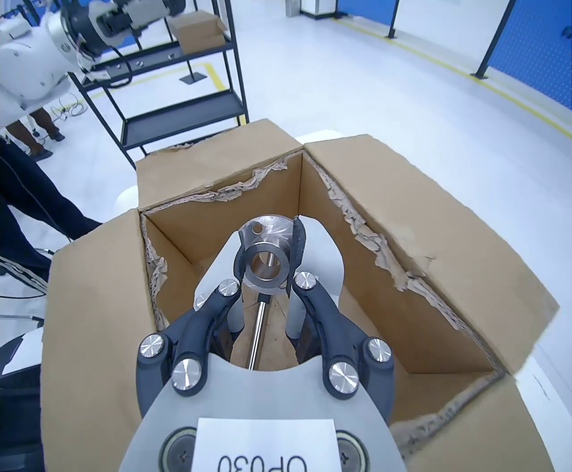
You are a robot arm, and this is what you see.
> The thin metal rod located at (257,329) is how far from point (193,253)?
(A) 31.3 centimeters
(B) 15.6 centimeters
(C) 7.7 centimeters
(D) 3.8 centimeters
B
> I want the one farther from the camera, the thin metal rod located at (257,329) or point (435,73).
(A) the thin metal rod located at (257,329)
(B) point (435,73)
B
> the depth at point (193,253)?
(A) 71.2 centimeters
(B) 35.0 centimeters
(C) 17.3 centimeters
B
